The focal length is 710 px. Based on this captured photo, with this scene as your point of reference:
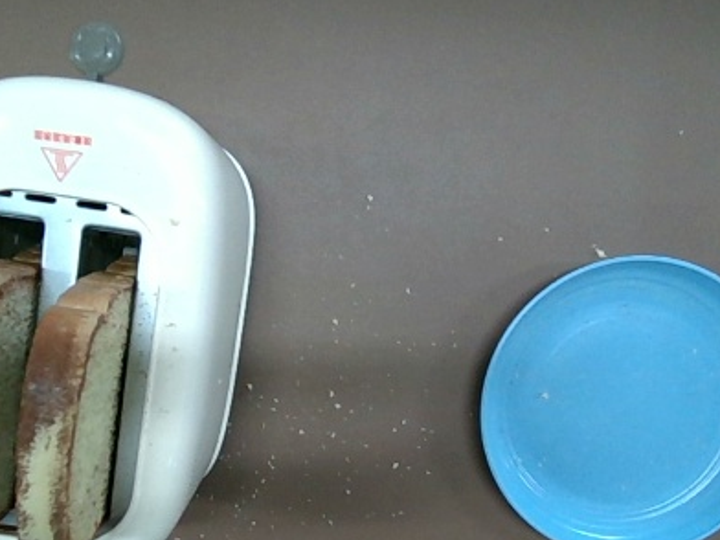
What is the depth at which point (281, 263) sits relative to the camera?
18.29 inches

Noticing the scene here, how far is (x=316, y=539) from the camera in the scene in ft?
1.536

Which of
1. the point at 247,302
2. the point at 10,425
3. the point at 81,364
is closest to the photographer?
the point at 81,364

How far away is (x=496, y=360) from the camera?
0.457 metres

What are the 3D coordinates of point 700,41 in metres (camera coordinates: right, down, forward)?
(0.218, -0.145, 0.485)

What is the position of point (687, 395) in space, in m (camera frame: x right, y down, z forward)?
(0.218, 0.085, 0.479)

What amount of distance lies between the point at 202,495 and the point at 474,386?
7.74 inches

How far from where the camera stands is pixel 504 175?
18.72 inches

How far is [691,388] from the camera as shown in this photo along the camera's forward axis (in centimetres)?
47.8

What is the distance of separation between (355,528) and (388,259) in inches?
7.19

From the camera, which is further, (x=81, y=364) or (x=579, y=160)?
(x=579, y=160)

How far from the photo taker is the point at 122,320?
290mm

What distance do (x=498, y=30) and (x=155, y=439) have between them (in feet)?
1.099

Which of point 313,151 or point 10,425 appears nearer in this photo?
point 10,425

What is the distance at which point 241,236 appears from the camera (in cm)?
39.4

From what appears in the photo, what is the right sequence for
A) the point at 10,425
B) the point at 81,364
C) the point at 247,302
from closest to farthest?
the point at 81,364, the point at 10,425, the point at 247,302

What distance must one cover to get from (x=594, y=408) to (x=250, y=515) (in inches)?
9.49

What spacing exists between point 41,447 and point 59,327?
40mm

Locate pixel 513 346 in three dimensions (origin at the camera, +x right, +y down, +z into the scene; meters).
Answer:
(0.098, 0.050, 0.461)

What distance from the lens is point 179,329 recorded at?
0.300 meters

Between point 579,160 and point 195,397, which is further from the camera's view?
point 579,160

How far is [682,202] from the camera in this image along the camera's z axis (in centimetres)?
48.5

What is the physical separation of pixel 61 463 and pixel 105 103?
15.3cm
